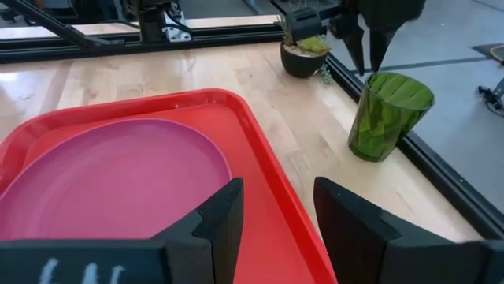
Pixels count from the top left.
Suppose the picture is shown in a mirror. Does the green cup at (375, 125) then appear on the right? No
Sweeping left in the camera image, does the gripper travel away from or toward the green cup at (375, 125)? Away from
